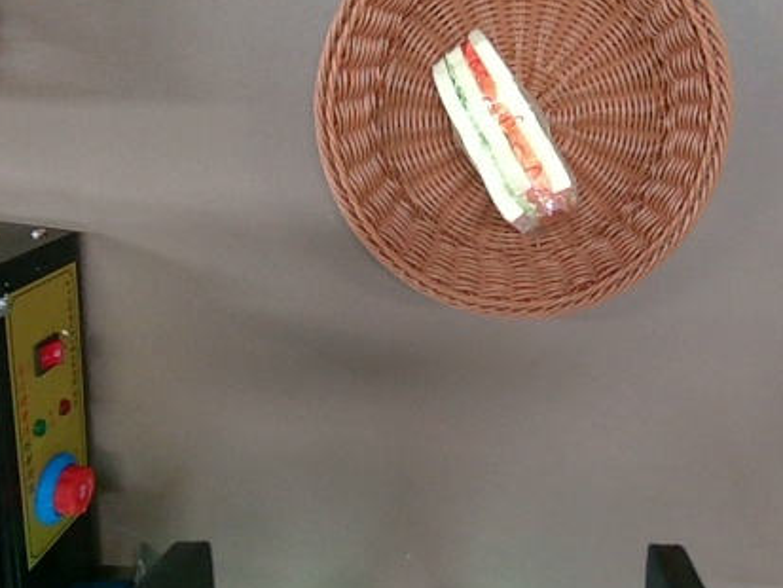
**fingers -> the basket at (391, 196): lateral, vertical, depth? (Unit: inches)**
left by 2.4, up by 3.1 and forward by 16.7

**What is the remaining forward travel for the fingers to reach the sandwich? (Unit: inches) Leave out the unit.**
13.5

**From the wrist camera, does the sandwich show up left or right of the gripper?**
right

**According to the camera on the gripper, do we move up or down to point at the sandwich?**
up

